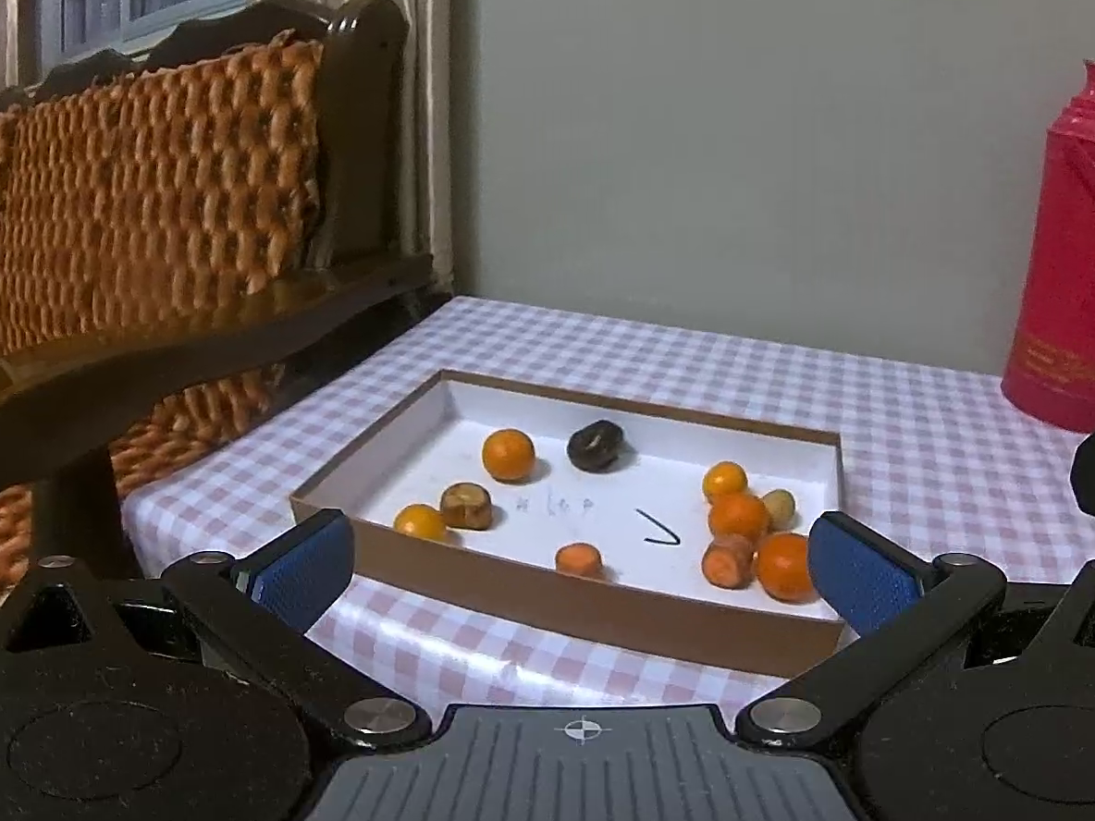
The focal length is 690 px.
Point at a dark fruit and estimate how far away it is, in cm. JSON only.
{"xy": [597, 447], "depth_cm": 50.1}
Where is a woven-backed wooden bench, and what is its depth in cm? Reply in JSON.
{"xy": [121, 229], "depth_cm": 87.1}
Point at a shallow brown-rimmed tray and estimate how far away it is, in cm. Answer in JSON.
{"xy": [584, 604], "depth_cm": 34.1}
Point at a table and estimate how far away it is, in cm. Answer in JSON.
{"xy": [1000, 414], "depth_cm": 60.1}
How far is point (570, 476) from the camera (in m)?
0.503
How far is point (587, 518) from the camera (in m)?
0.456
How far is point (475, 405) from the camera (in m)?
0.566
